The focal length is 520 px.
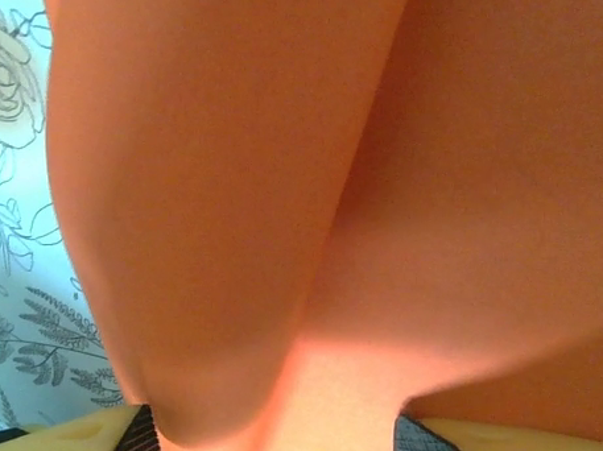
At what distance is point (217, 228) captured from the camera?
81 millimetres

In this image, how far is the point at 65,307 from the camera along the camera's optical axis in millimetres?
125

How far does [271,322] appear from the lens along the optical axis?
8.9 cm

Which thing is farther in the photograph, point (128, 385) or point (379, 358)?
point (128, 385)

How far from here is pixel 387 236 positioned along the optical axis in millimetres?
75

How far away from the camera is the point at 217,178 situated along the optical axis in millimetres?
77

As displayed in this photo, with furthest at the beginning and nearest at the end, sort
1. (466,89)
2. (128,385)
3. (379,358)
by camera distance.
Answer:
(128,385) > (379,358) > (466,89)

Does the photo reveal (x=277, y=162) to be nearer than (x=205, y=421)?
Yes

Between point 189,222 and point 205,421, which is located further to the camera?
point 205,421

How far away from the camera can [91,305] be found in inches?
4.41

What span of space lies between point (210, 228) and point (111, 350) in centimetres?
5.1

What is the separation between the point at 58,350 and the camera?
0.14 m

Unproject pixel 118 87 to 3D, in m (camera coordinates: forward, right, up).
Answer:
(0.076, -0.028, 0.021)

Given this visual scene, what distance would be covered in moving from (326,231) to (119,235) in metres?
0.04

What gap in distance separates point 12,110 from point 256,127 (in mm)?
62

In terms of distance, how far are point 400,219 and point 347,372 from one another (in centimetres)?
3.1

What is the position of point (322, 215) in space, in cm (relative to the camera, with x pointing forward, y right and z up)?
(7.7, 0.3, 0.1)

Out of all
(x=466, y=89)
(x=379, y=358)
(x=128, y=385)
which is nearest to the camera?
(x=466, y=89)

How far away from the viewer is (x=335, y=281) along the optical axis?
8.2 centimetres

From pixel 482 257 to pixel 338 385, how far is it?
3.6cm

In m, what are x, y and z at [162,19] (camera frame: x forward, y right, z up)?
(0.068, -0.018, 0.028)

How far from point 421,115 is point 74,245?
7.3 cm

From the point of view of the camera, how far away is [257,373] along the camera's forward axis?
0.10 m
